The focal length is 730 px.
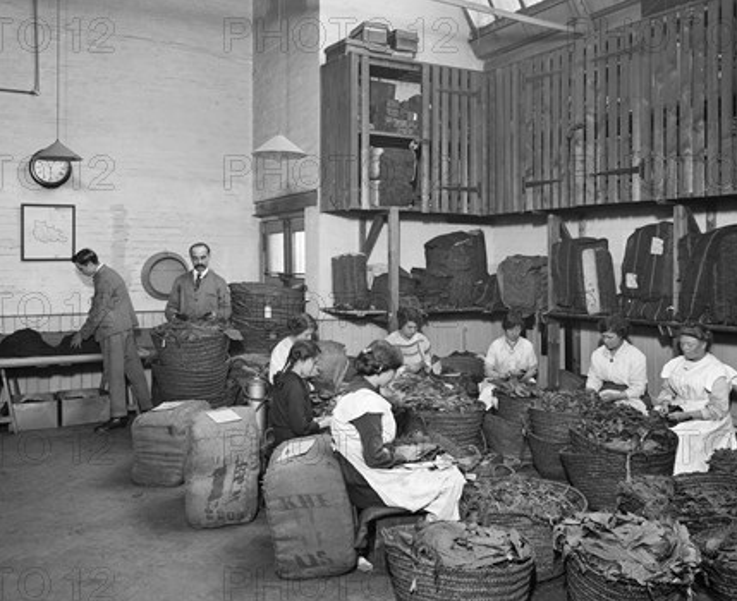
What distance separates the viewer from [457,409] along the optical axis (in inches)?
246

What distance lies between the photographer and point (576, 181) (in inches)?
310

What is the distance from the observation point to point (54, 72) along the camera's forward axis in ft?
32.2

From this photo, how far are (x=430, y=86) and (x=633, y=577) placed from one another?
22.6 ft

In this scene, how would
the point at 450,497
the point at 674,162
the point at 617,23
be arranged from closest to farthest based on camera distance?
the point at 450,497, the point at 674,162, the point at 617,23

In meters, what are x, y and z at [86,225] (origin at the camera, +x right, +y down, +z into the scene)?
(-3.83, -1.02, 10.01)

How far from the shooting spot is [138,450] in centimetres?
668

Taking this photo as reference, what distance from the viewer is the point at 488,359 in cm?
781

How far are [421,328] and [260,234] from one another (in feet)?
10.4

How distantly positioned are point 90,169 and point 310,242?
10.8 feet

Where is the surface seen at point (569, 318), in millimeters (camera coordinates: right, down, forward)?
(2363, 211, 8476)

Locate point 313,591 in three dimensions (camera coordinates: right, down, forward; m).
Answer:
(-0.33, 1.77, 4.44)

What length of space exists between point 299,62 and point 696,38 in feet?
16.3

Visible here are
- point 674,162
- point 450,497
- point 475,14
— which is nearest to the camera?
point 450,497

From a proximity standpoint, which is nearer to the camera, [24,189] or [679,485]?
[679,485]

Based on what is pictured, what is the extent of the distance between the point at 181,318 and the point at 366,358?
4463 mm

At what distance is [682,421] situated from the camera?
212 inches

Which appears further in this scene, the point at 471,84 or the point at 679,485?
the point at 471,84

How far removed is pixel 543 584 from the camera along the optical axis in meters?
4.48

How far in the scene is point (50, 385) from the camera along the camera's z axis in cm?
962

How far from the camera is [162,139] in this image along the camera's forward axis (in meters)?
10.5

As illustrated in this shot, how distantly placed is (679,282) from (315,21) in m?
5.45

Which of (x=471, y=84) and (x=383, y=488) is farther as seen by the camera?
(x=471, y=84)
